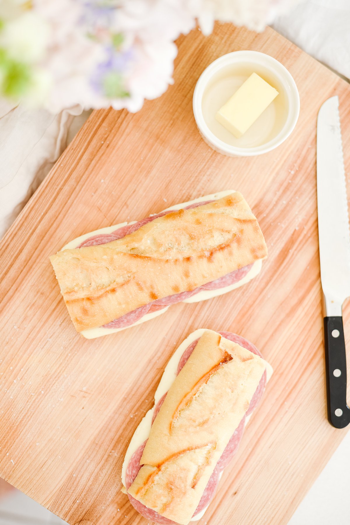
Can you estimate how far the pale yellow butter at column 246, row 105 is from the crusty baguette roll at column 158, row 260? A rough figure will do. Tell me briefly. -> Looks like 14 cm.
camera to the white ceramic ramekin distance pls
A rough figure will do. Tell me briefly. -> 42 cm.
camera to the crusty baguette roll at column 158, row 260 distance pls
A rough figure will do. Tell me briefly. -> Close to 41 cm.
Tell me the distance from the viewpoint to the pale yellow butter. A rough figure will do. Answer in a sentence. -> It's roughly 41 cm from the lens.
